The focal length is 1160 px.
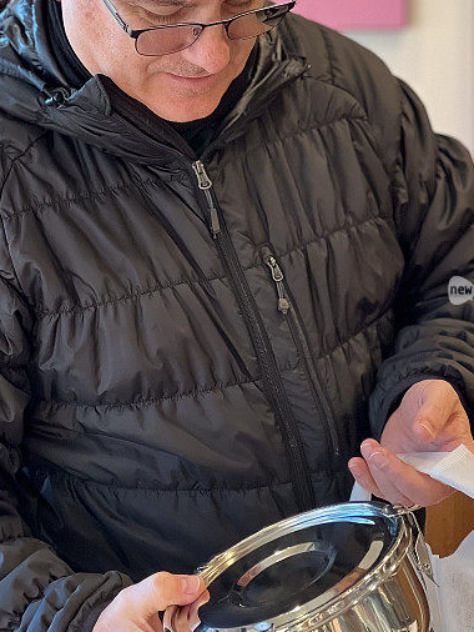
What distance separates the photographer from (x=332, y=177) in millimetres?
1186

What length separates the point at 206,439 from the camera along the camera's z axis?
3.58 feet

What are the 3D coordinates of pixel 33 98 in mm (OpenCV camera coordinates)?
(-184, -196, 1054)

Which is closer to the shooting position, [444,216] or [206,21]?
[206,21]

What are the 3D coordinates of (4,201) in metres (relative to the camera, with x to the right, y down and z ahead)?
(-0.21, -0.10, 1.05)

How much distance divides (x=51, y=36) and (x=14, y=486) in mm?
419

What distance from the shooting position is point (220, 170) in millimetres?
1114

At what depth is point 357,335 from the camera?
3.84 feet

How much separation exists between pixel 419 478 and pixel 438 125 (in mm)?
1555

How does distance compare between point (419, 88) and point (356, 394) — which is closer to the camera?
point (356, 394)

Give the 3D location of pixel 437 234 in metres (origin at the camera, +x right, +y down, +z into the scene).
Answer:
(0.22, -0.09, 1.24)

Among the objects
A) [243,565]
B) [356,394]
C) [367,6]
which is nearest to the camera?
[243,565]

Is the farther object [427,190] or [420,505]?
[427,190]

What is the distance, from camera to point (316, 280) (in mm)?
1136

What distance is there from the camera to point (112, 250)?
3.51ft

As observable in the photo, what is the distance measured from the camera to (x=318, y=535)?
95 cm

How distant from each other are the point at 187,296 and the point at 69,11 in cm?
28

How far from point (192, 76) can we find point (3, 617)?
477 millimetres

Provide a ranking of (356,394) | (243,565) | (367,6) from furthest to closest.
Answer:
1. (367,6)
2. (356,394)
3. (243,565)

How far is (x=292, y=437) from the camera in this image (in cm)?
111

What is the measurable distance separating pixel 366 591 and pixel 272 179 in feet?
1.52

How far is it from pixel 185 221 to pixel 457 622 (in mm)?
454

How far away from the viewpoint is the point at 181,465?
1101 millimetres
